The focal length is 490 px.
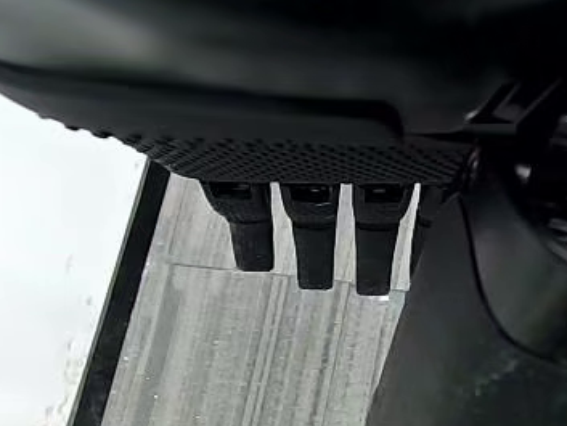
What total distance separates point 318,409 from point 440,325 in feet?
1.73

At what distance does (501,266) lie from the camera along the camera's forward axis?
0.194 feet

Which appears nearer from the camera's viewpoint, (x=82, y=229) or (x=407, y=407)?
(x=407, y=407)

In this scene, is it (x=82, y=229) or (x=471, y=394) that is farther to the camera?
(x=82, y=229)

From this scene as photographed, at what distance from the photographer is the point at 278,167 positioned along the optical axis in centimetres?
8.5

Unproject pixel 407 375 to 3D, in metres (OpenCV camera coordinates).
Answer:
(0.020, 0.027, 0.077)

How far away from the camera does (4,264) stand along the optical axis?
1.903 ft

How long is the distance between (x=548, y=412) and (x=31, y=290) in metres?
0.64

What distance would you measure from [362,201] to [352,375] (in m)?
0.47

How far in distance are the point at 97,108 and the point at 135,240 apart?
26.19 inches

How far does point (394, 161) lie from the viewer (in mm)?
75

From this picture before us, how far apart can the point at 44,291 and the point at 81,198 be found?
12.1 cm

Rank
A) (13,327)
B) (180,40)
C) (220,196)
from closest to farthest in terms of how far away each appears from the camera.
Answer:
(180,40)
(220,196)
(13,327)

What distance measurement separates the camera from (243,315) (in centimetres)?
62.8

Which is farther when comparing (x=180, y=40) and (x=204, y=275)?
(x=204, y=275)

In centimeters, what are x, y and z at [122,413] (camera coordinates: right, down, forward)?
(-20.8, 26.4, 64.9)

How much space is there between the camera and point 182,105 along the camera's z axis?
6.5cm

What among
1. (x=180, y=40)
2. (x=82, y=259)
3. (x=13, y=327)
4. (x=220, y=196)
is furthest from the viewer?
(x=82, y=259)

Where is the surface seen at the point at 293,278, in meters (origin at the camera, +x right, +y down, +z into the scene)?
(0.013, 0.084, 0.618)

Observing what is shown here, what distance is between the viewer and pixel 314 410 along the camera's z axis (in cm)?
55.4

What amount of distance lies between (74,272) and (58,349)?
0.315ft

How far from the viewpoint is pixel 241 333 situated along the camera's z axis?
2.039ft

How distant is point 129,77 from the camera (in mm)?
62
